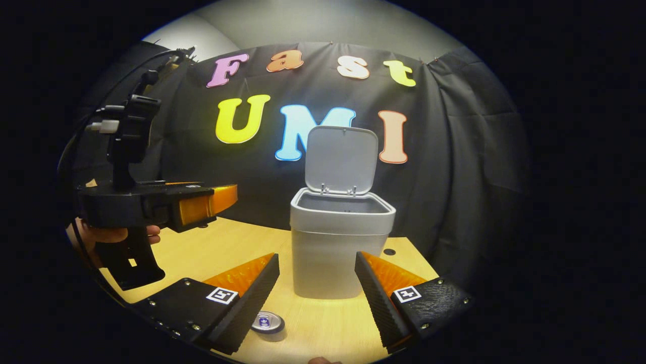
Is the spot at pixel 315,255 nearer the camera than the spot at pixel 408,93 is? Yes or no?
yes
Check whether the distance from the camera to the spot at pixel 246,235 exceeds 300 mm. Yes or no?
yes
Find out if the spot at pixel 405,118 is farther than 300 mm from the camera
Yes or no?
yes
Between the spot at pixel 408,93 and the spot at pixel 246,235, how far is it, in millimetres? Just the number.
1146
From the camera's viewpoint, is the spot at pixel 348,76 closer in than the spot at pixel 297,217? Yes or no?
no
How far does the spot at pixel 267,186 lie from the point of view of this shot, in millimetres? Just the number.
711
